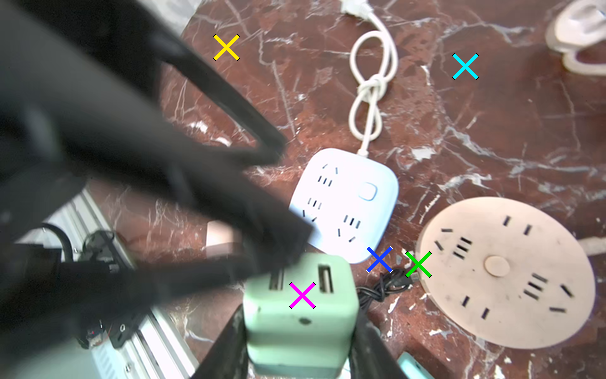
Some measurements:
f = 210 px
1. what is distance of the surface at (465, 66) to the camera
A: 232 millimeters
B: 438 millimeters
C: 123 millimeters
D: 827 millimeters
A
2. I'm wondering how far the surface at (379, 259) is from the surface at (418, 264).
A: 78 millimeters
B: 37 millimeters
B
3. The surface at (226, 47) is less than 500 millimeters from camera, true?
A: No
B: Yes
B
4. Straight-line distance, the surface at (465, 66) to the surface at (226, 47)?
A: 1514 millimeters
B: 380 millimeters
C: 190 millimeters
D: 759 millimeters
B
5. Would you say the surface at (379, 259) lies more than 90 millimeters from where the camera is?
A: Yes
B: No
A
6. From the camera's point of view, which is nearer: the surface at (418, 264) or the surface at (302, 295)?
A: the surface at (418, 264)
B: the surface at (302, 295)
B
